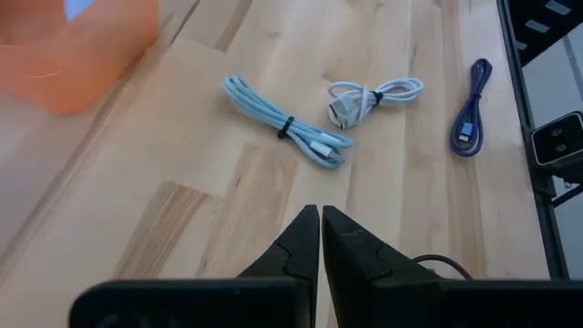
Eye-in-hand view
Q: What's the camera's distance to the spot at column 76, row 157 in millimeters?
A: Relative to the camera, the spot at column 76, row 157 sits at a depth of 192 mm.
Q: Tell me the distance from the camera to the spot at column 81, row 57. I need it in millimeters.
A: Relative to the camera, the spot at column 81, row 57 sits at a depth of 175 mm.
Q: Along the viewing direction, how far away is the spot at column 271, row 189 in millimeters?
A: In this image, the depth of the spot at column 271, row 189 is roughly 220 mm.
Q: How long would a straight line from the spot at column 126, row 250 to the spot at column 308, row 200 be in millimeters?
A: As the crow flies, the spot at column 126, row 250 to the spot at column 308, row 200 is 125 mm.
Q: How far away from the viewer does the spot at column 228, row 54 sit in millimeters?
A: The spot at column 228, row 54 sits 263 mm from the camera.
